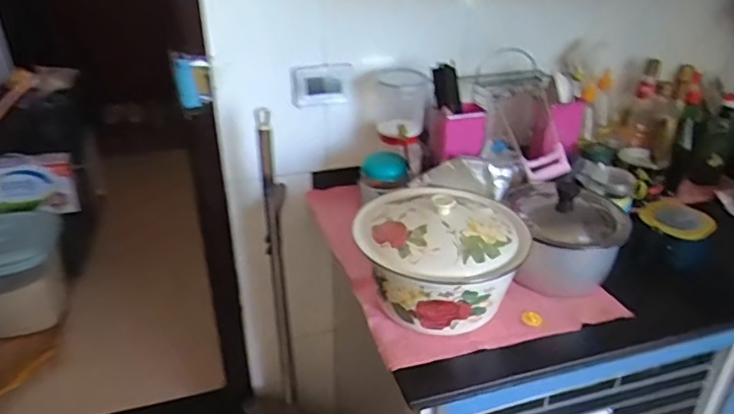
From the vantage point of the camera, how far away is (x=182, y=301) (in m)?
2.28

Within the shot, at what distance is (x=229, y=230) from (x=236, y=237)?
23mm

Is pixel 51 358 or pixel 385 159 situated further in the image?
pixel 51 358

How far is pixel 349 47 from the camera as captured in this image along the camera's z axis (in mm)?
1416

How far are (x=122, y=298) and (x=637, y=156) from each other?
1.94 meters

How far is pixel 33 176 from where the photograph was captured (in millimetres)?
2256

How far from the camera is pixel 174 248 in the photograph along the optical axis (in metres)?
2.35

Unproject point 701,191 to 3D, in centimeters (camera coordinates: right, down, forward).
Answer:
(82.3, -3.8, 135.6)

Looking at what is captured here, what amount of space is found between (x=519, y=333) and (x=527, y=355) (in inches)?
2.30

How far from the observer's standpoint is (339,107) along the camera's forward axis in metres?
1.20

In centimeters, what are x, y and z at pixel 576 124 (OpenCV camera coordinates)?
(48.0, -18.9, 125.9)

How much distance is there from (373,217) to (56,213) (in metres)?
1.91

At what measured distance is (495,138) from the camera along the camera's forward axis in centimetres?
119.5

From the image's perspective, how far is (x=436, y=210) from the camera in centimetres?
84.3

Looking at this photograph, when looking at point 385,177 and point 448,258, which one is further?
point 385,177

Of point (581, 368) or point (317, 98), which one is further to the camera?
point (317, 98)

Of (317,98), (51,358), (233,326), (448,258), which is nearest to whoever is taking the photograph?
(448,258)

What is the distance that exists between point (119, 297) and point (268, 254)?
1388 mm

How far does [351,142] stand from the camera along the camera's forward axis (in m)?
1.26

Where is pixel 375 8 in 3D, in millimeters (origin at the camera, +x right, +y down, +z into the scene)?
(21, -455, 1269)

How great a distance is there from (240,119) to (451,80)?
1.460 feet

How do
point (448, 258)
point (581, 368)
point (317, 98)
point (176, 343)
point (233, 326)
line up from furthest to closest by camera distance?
point (176, 343) → point (233, 326) → point (317, 98) → point (581, 368) → point (448, 258)

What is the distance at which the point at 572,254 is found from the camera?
36.86 inches
